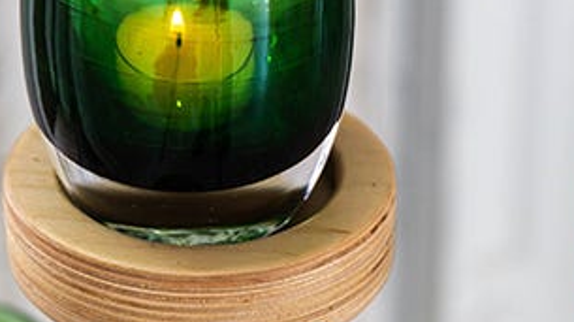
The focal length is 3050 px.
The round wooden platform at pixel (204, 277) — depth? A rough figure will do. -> Roughly 80 centimetres from the viewpoint.
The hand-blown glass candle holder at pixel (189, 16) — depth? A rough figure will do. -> Roughly 79 centimetres from the viewpoint.
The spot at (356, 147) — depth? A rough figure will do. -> Roughly 87 centimetres from the viewpoint.
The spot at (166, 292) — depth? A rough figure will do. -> Roughly 80 centimetres from the viewpoint.
